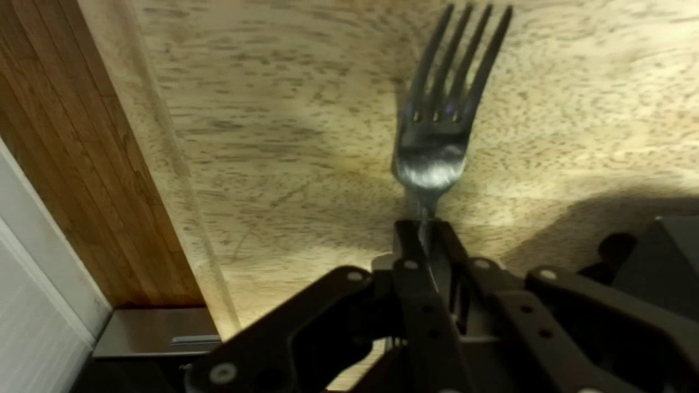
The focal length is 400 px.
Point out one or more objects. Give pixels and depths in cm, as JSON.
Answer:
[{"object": "silver fork", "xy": [433, 153], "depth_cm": 14.1}]

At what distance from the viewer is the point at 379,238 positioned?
0.176 metres

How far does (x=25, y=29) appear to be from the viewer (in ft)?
3.180

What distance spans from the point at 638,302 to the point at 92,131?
4.409ft

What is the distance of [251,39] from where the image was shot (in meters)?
0.122

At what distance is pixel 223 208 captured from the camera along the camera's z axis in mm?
164

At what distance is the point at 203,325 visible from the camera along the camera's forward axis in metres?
1.601

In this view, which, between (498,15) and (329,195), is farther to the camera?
(329,195)

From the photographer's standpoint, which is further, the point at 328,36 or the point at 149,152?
the point at 149,152

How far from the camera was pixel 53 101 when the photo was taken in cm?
108.8

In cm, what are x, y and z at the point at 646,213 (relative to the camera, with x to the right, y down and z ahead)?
(12.5, 0.6, 17.0)

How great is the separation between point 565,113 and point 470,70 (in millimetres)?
39

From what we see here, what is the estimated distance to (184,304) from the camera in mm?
1661

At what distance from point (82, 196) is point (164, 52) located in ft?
4.703

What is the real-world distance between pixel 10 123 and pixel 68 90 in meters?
0.228

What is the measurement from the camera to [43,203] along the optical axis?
1316 mm

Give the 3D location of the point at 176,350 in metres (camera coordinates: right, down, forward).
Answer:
(-0.671, 0.580, 1.531)

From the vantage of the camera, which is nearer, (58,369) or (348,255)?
(348,255)
